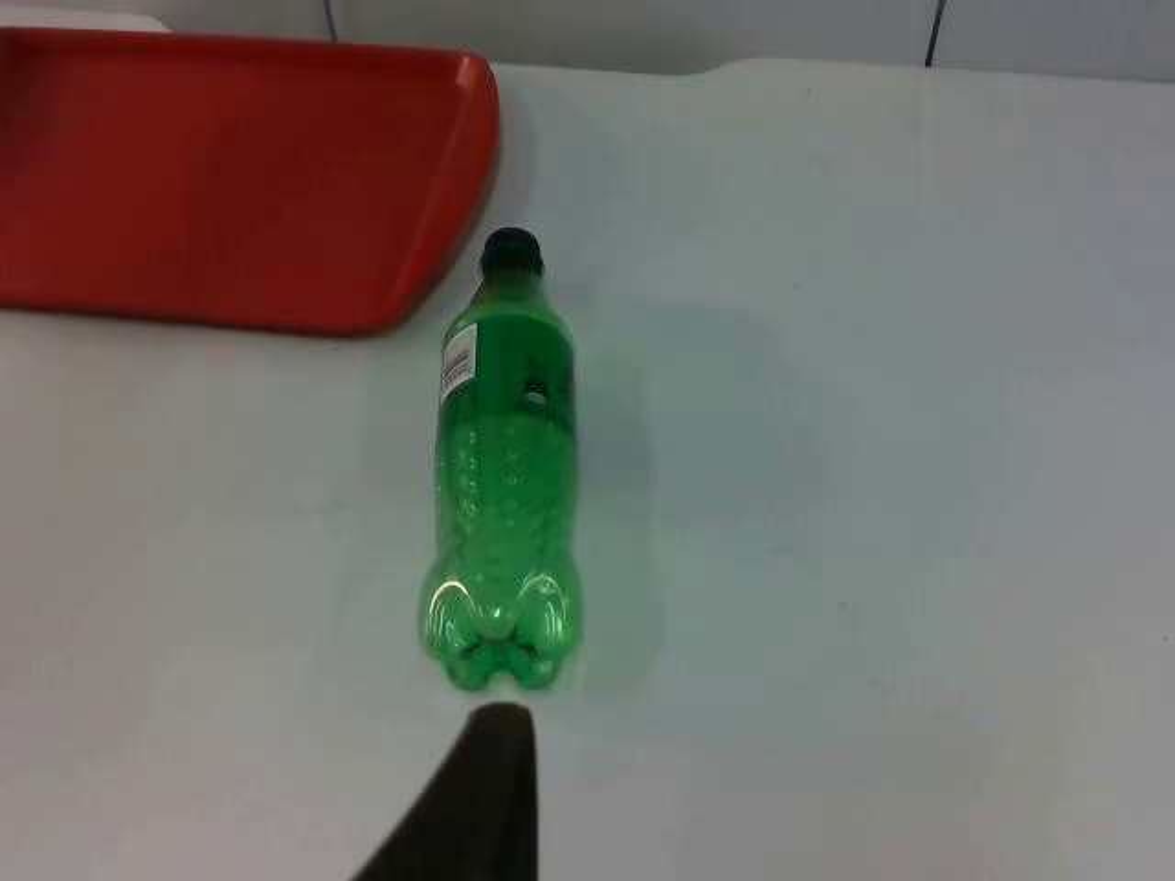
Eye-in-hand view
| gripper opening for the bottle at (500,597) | 57 mm |
